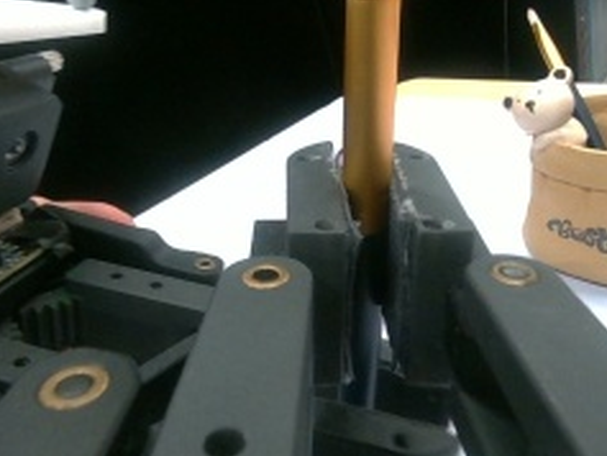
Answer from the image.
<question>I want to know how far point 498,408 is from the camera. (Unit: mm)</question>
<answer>69 mm</answer>
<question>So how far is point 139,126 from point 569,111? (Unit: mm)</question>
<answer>1050 mm</answer>
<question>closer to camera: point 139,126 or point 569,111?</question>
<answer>point 569,111</answer>
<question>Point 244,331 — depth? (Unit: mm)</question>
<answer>62 mm</answer>
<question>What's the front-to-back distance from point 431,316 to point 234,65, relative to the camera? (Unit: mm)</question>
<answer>1215 mm</answer>
